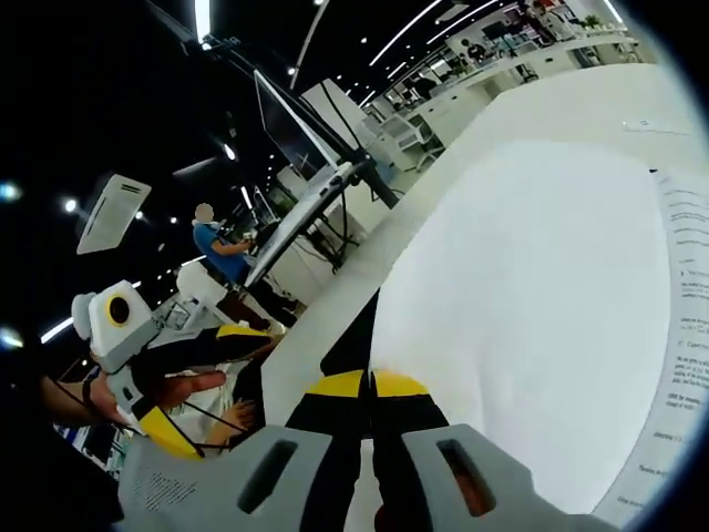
1. Which is nearer in depth, point (301, 339) or point (330, 82)?
point (301, 339)
2. Which is nearer in depth, point (164, 244) or point (377, 268)?
point (377, 268)
3. Which is nearer in depth, point (526, 316) or point (318, 304)?
point (526, 316)
4. Find the depth of point (386, 128).
111.6 in
5. how far apart point (318, 304) and point (164, 244)
195.6 in
6. Estimate the distance that separates point (386, 128) and point (526, 316).
133.5 in
7. Quick check: how far is point (330, 82) from point (301, 339)?
203.2 in
